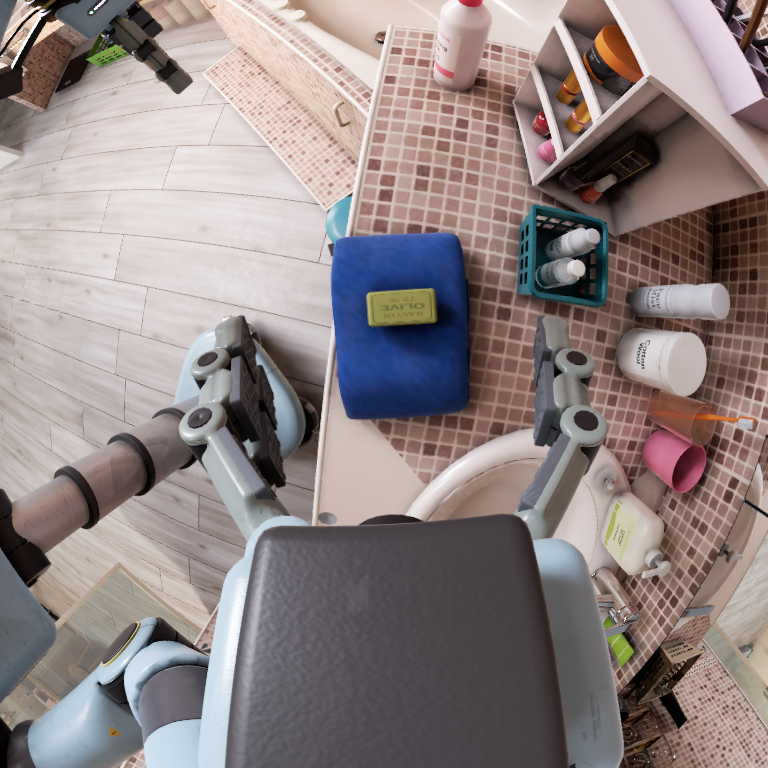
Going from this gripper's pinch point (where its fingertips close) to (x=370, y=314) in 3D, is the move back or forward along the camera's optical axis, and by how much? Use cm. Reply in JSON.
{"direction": "forward", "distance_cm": 23.1}

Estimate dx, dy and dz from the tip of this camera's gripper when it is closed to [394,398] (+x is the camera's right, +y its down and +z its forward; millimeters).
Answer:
(7, 34, 277)

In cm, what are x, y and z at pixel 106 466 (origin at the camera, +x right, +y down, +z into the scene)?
(-51.3, 15.2, 50.0)

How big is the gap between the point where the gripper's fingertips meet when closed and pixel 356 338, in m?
0.27

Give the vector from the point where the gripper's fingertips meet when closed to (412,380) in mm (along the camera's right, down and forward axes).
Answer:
(28, 13, 263)

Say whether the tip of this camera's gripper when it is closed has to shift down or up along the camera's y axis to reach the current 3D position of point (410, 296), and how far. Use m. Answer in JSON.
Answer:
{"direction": "up", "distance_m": 0.077}

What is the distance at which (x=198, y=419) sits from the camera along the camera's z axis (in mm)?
87

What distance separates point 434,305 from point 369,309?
7.0 centimetres

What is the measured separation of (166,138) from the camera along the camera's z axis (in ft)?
3.74

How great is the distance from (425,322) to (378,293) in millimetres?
59

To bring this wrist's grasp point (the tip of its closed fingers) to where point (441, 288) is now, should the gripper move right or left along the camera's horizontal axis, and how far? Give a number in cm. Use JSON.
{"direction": "right", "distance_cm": 6.1}

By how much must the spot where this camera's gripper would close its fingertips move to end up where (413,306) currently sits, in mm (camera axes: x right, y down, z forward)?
(26, -66, 227)

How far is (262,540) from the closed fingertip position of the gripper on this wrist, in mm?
116

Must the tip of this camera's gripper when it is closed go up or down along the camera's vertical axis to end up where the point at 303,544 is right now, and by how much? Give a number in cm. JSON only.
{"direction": "down", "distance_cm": 3.4}

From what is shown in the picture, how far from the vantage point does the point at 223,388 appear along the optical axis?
0.10 meters

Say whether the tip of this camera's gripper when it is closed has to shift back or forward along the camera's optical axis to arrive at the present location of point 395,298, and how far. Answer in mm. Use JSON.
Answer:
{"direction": "forward", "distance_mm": 226}

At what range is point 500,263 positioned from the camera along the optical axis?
1.414ft

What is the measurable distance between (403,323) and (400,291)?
0.04m

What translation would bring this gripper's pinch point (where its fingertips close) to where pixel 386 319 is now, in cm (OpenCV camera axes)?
(-0.2, -5.3, 23.1)

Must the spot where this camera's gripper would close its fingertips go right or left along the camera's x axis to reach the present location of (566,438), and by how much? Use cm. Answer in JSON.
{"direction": "right", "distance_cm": 4.5}
